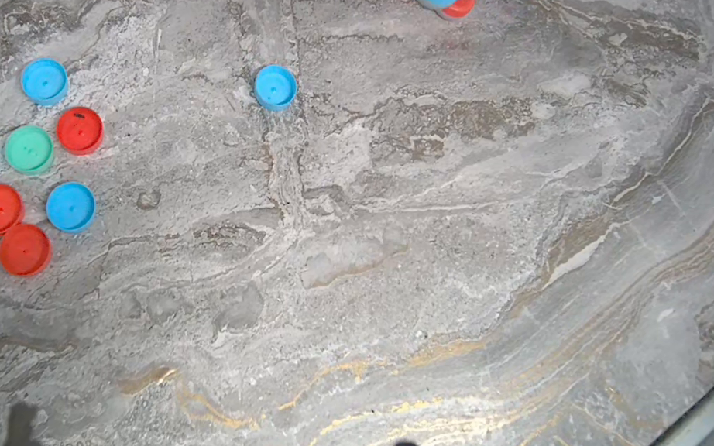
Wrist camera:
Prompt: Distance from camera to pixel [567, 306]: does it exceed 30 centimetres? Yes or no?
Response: yes

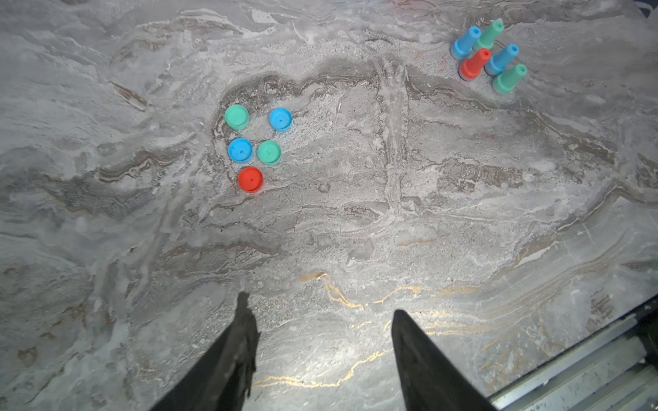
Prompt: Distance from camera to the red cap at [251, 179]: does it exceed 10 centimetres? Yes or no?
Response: yes

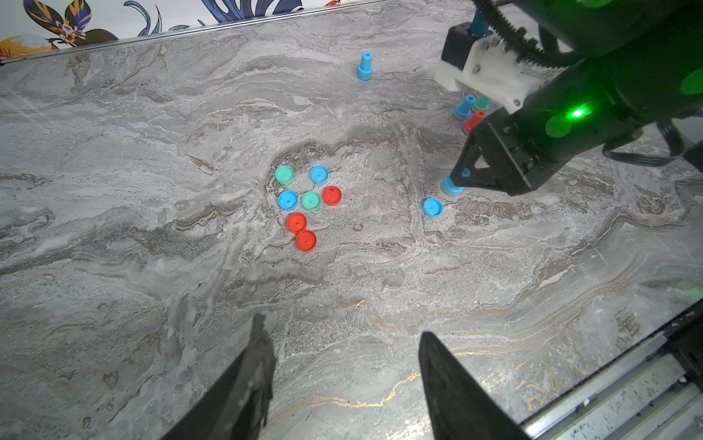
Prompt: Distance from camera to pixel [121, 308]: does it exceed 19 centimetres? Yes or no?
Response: yes

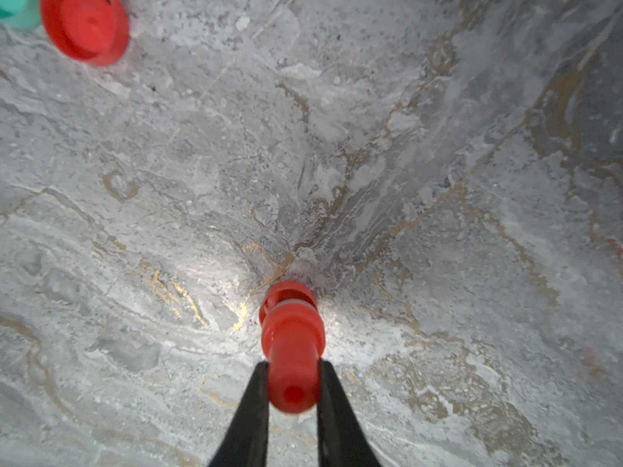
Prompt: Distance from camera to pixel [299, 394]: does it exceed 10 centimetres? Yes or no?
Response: no

